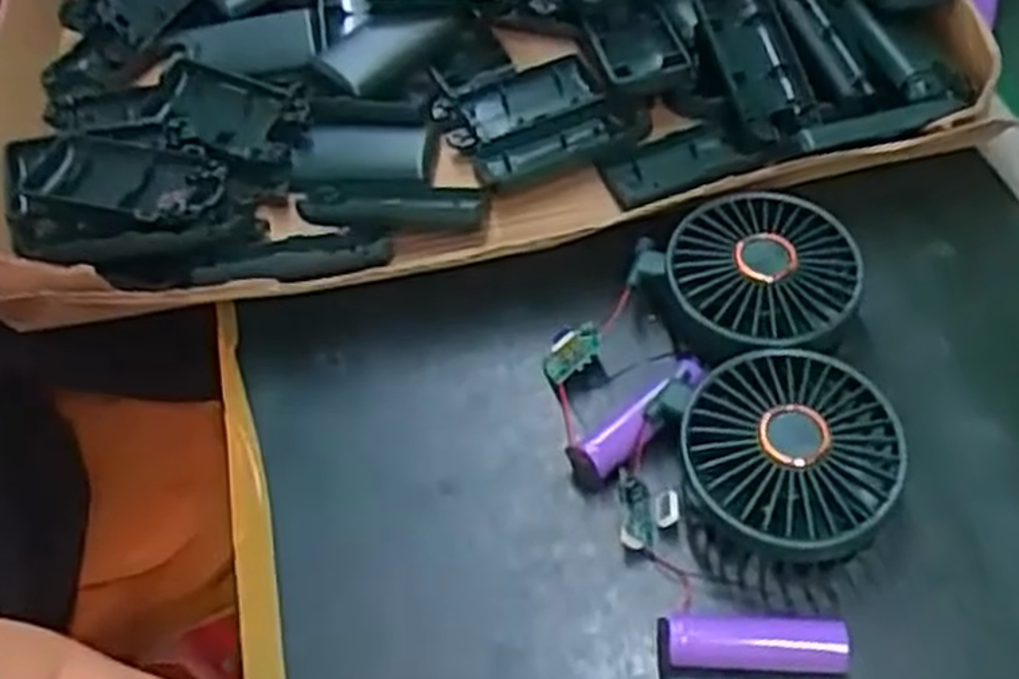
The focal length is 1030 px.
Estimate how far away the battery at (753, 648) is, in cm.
38.9
